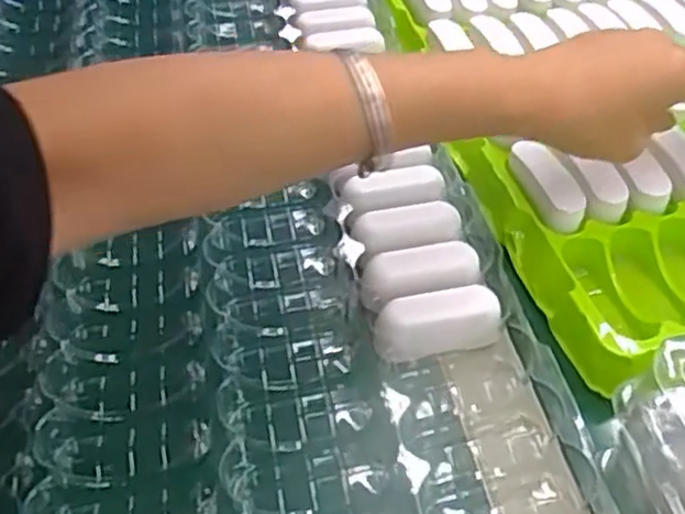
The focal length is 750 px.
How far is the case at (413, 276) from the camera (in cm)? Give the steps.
Edge pixels: (360, 289), (478, 255)
Physical span ≈ 6.5 cm
Apparent span = sqrt((478 - 360)^2 + (289 - 255)^2) = 123 px
Distance = focal length * physical span / apparent span = 750 * 6.5 / 123 = 39.6 cm
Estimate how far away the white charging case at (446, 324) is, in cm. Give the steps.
Edge pixels: (374, 336), (502, 312)
Physical span ≈ 6.6 cm
Apparent span = sqrt((502 - 374)^2 + (336 - 312)^2) = 130 px
Distance = focal length * physical span / apparent span = 750 * 6.6 / 130 = 38.1 cm
